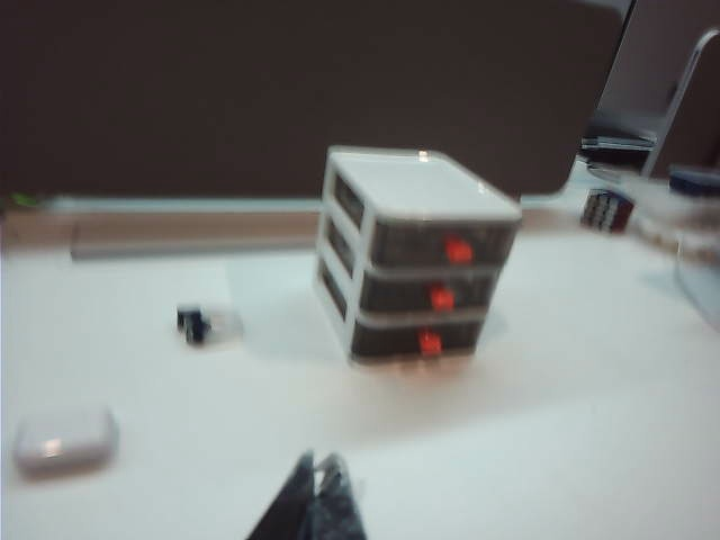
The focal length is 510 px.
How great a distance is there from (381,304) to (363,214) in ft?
0.26

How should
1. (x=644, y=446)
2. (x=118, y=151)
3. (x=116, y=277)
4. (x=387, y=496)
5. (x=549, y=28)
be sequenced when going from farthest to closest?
(x=549, y=28) → (x=118, y=151) → (x=116, y=277) → (x=644, y=446) → (x=387, y=496)

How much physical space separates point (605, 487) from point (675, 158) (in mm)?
876

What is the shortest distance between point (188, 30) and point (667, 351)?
25.57 inches

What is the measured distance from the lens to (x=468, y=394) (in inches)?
17.78

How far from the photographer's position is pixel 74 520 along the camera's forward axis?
29.8cm

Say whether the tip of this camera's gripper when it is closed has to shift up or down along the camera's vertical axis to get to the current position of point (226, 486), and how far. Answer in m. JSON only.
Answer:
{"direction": "down", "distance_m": 0.102}

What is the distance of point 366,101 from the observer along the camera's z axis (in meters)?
0.71

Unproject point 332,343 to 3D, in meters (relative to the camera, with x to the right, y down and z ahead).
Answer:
(-0.036, 0.070, 0.490)

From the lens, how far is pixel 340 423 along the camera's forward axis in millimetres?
399

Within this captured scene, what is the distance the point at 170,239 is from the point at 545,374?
18.09 inches

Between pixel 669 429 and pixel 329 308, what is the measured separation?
0.33 m

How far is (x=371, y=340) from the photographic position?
0.46m

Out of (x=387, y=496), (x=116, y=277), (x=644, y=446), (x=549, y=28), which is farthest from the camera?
(x=549, y=28)

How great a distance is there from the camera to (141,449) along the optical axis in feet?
1.15

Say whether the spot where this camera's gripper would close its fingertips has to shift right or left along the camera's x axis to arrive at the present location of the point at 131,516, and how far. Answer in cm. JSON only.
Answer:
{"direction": "left", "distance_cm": 13.3}

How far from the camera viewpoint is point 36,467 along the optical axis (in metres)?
0.32

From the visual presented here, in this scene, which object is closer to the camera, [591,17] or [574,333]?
[574,333]

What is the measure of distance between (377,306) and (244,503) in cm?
18.5

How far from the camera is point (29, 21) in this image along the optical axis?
53.6cm

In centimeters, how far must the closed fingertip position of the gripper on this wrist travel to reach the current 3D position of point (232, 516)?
25.9

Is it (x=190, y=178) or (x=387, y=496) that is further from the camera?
(x=190, y=178)

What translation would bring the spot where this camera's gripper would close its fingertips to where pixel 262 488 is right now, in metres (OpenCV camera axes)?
(-0.061, 0.105, 0.242)

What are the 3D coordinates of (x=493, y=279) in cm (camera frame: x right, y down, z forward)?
(11.3, 0.8, 46.7)

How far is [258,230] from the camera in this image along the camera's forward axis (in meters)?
0.69

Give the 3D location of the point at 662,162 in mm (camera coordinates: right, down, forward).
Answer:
(586, -218, 1030)

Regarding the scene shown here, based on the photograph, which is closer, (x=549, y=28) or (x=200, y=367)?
(x=200, y=367)
